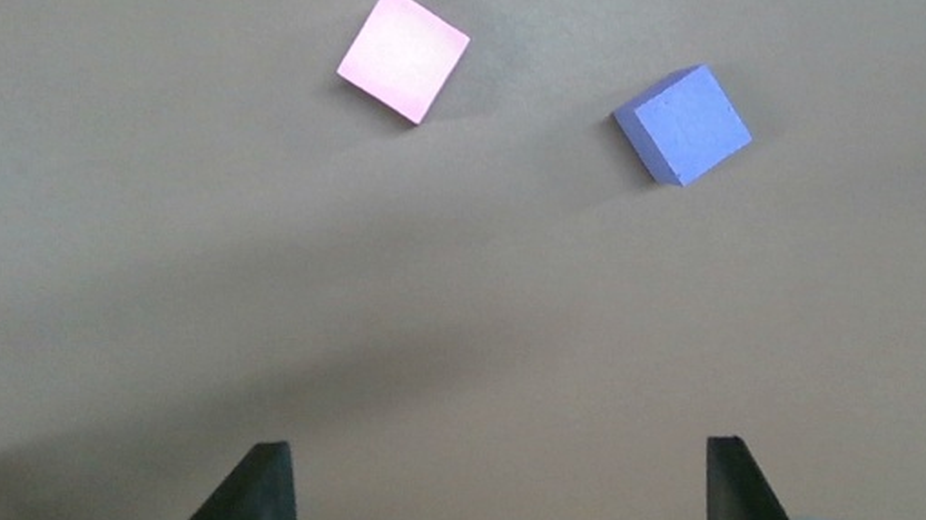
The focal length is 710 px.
Input: In gripper coordinates, how is the pink block at (405,51) offset from the fingertips?
Output: 0.074 m left, 0.114 m up and 0.283 m forward
Input: Distance from the jaw tips to the purple cube at (683,126) along the approach axis?
Output: 0.307 m
Input: Before grasping the purple cube at (683,126), what lateral and vertical alignment move is needed?
Output: 0.102 m right and 0.068 m up
